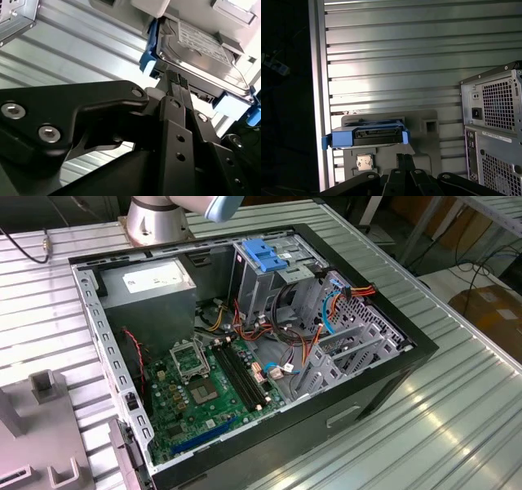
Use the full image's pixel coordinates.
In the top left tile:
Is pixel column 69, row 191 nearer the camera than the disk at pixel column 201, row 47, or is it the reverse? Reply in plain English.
Checking pixel column 69, row 191 against the disk at pixel column 201, row 47, the one with less depth is pixel column 69, row 191.
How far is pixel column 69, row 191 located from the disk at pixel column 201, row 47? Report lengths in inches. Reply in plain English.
The Euclidean distance from pixel column 69, row 191 to the disk at pixel column 201, row 47 measures 8.9 inches.
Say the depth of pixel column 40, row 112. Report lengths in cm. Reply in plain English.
Relative to the camera, pixel column 40, row 112 sits at a depth of 8.0 centimetres.
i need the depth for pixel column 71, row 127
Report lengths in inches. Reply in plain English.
Pixel column 71, row 127 sits 3.1 inches from the camera.
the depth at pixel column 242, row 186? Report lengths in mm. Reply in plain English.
Seen from the camera, pixel column 242, row 186 lies at a depth of 81 millimetres.
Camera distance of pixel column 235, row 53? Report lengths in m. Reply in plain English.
Pixel column 235, row 53 sits 0.308 metres from the camera.
